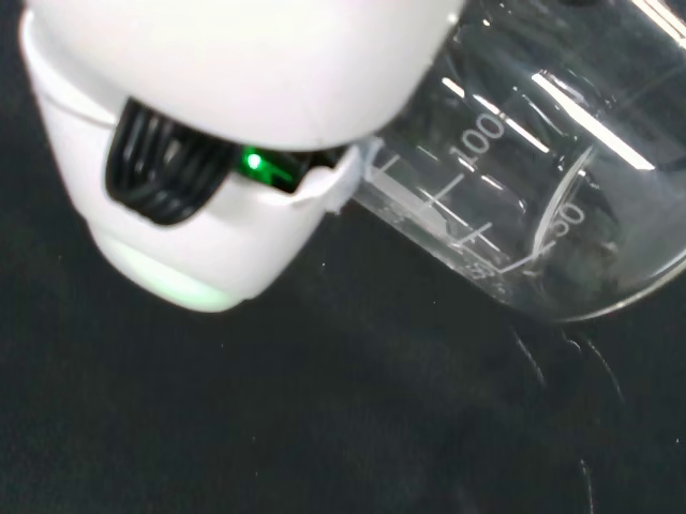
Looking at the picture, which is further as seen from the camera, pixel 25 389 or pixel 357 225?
pixel 357 225

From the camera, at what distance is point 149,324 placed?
9.07 inches

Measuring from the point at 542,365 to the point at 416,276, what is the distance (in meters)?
0.064

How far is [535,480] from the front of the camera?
10.20 inches

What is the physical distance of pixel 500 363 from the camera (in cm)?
26.3

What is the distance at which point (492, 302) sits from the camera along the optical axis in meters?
0.267

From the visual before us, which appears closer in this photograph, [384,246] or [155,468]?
[155,468]

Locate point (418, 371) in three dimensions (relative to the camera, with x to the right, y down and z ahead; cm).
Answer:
(2.8, 4.4, 25.4)

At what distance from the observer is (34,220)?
226mm

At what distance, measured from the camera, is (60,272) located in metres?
0.225

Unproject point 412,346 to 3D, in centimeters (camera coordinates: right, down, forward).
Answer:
(2.6, 3.5, 25.5)

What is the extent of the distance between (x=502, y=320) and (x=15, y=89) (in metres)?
0.201

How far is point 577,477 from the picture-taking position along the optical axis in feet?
0.866

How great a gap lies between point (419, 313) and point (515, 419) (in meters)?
0.057

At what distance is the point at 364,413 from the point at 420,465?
0.029 metres

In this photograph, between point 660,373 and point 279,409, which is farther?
point 660,373

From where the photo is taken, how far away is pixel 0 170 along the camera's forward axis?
22.5 cm
